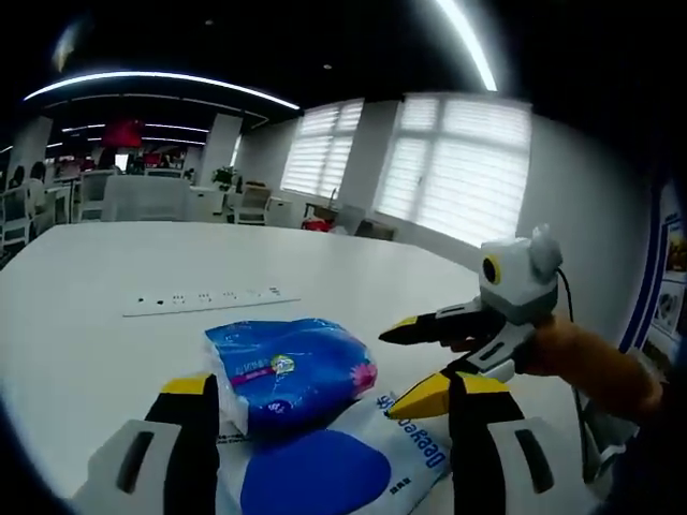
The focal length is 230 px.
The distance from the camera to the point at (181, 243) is 47.3 centimeters.
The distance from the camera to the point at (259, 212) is 286.1 centimeters.
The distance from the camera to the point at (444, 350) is 33.7 centimeters.
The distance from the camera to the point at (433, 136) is 208.0 centimeters.
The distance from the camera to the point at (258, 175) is 499.2 centimeters.
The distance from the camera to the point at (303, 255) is 64.8 centimeters.
